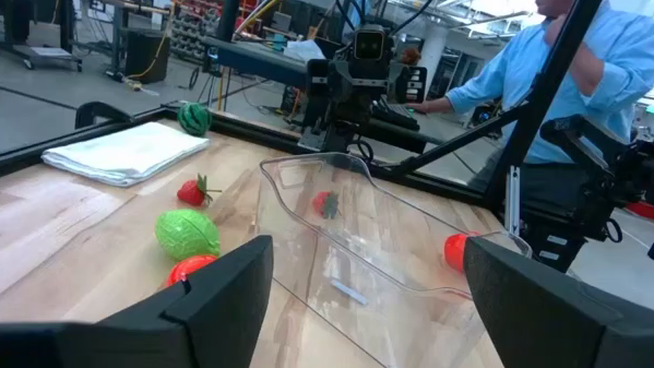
(1) Is the spot at (233,145) nearer to the camera than the spot at (10,181), or the other way round?
Solution: the spot at (10,181)
(2) Going by depth from the camera, is the spot at (561,73) the nearer one relative to the spot at (64,82)? Answer yes or no.
Solution: yes
(3) Depth to the spot at (518,139), please.
Solution: 740 mm
(4) For this image, determine the depth of the spot at (501,20).
Solution: 3610 mm
